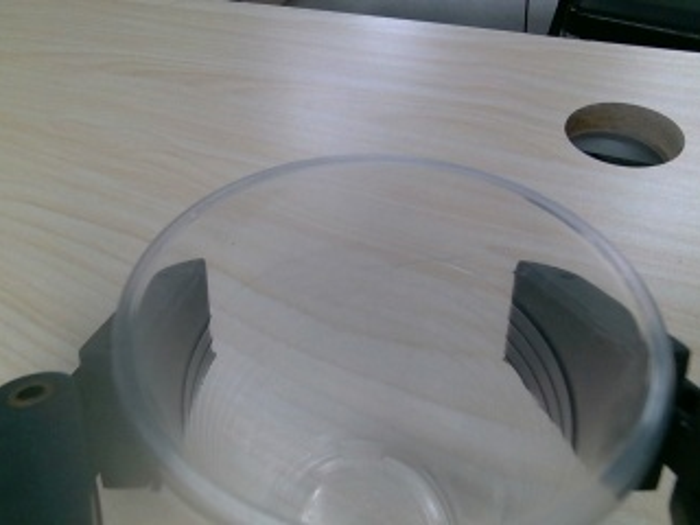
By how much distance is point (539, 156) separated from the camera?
0.732 feet

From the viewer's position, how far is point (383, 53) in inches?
11.60

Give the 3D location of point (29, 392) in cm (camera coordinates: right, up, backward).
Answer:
(-4.4, -1.8, -6.1)

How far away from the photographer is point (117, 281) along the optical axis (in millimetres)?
193

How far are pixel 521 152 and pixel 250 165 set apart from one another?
0.13 m

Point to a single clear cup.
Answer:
[392, 329]

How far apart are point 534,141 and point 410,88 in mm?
77

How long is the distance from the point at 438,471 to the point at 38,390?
88 mm

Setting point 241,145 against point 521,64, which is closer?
point 241,145

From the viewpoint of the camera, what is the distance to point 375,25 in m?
0.32

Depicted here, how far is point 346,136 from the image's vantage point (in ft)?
0.80

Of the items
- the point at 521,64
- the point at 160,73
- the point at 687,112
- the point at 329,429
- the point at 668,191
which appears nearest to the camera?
the point at 329,429

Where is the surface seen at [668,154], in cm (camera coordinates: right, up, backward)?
(15.1, 5.1, -23.5)

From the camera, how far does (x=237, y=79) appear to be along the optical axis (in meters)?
0.29

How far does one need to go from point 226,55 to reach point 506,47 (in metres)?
0.18

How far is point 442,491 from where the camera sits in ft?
0.36

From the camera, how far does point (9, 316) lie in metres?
0.18

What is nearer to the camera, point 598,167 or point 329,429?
point 329,429
